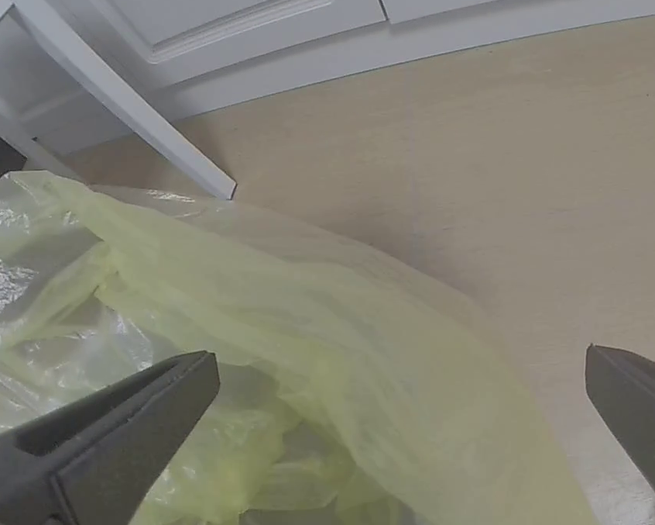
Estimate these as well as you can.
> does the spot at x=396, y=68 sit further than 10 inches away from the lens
yes
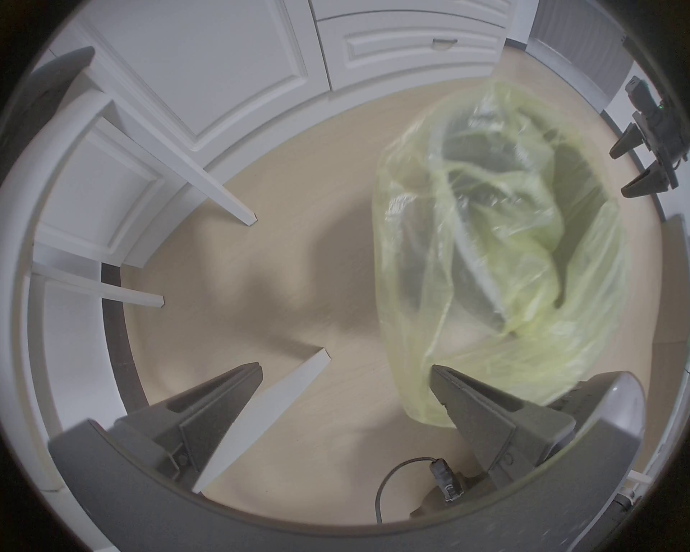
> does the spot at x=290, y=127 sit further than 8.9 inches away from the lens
yes
